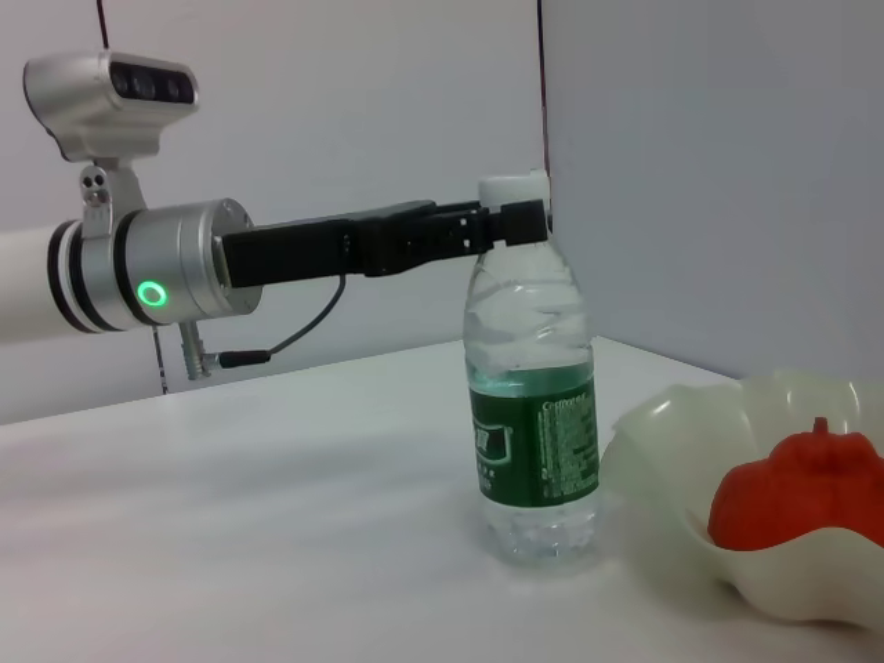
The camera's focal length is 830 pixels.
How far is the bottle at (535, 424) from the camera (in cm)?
38.1
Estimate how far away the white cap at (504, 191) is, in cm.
35.6
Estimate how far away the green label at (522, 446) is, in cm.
38.4
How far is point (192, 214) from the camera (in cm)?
38.6
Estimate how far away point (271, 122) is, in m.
0.750
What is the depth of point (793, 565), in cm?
30.8
